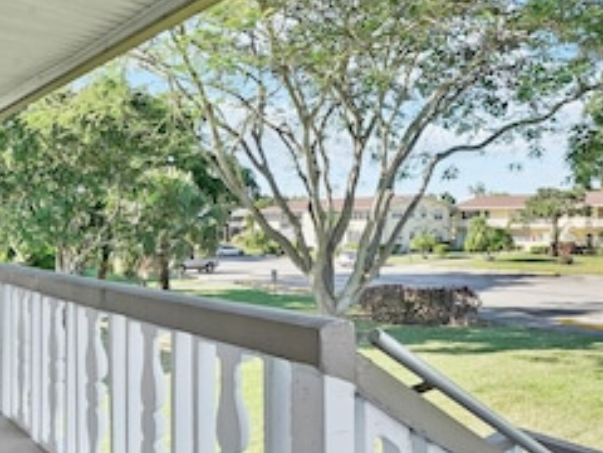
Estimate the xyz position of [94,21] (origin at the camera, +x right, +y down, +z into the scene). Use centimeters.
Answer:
(-106, -105, 356)

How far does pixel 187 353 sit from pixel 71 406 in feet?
3.91

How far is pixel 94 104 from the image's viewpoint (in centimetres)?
1218

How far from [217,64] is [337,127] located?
2987 mm

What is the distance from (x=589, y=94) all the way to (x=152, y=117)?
7661mm

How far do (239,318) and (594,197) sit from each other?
4298cm

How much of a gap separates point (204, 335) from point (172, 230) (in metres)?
13.9

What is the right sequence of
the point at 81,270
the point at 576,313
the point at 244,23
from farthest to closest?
the point at 576,313, the point at 81,270, the point at 244,23

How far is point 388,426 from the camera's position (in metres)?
1.46

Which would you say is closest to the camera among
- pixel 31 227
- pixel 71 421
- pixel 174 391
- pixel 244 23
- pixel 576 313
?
pixel 174 391

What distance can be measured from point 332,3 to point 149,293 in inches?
352

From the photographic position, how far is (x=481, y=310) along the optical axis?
18.9 meters

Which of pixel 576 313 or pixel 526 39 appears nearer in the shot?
pixel 526 39

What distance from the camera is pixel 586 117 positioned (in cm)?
1195

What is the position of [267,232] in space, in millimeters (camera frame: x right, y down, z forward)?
(-668, 99, 13866)

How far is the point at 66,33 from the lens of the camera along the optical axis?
378 cm

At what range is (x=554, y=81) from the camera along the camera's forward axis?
11.3 meters

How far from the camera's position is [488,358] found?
13.7m

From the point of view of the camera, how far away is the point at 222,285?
25904 millimetres

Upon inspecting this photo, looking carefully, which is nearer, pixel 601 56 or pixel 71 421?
pixel 71 421

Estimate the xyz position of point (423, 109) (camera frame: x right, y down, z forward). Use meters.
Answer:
(2.14, -2.08, 12.29)

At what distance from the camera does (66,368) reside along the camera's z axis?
2.94 m

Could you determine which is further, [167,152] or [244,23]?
[167,152]
